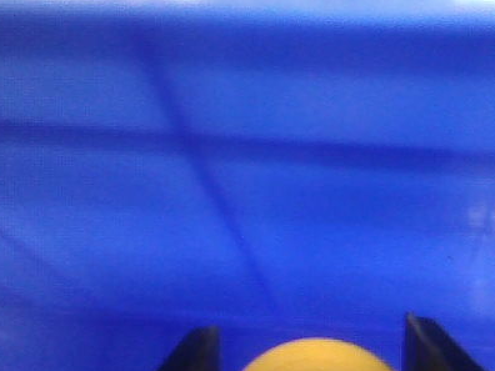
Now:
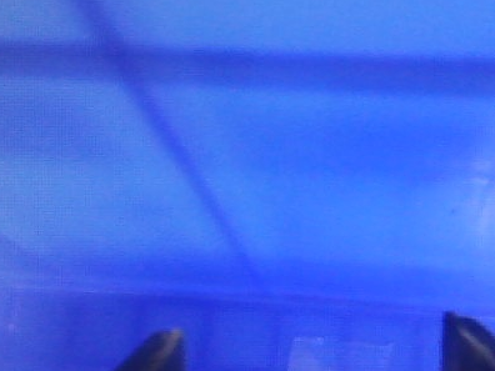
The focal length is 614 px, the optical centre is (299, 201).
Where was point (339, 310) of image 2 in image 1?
[348, 337]
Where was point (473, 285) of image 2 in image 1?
[469, 318]
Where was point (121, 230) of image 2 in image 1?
[161, 265]
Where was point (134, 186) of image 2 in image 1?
[180, 232]
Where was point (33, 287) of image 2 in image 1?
[69, 312]
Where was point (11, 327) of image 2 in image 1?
[49, 348]
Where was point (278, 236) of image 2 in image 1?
[299, 274]
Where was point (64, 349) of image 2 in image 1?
[97, 368]
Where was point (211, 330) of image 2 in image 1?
[232, 353]
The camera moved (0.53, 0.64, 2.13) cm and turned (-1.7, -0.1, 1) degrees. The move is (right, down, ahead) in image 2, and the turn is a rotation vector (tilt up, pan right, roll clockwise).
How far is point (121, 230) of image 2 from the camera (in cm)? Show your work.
Same point in image 1: (161, 265)
Lens distortion: small
Corrected for the turn = (161, 265) rotated by (1.7, 0.1, -1) degrees = (163, 249)
Disparity in x = 163 − 121 = 42 px
Pixels from centre = 163 − 299 = -136 px
Depth = (focal length × move right − pixels from centre × move ahead) / disparity = (614 × 0.53 − (-136) × 2.13) / 42 = (325.42 − (-289.68)) / 42 = 615.1 / 42 = 14.6 cm
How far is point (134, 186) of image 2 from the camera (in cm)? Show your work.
Same point in image 1: (180, 232)
Lens distortion: small
Corrected for the turn = (180, 232) rotated by (1.7, 0.1, -1) degrees = (182, 216)
Disparity in x = 182 − 134 = 48 px
Pixels from centre = 182 − 299 = -117 px
Depth = (focal length × move right − pixels from centre × move ahead) / disparity = (614 × 0.53 − (-117) × 2.13) / 48 = (325.42 − (-249.21)) / 48 = 574.63 / 48 = 12.0 cm
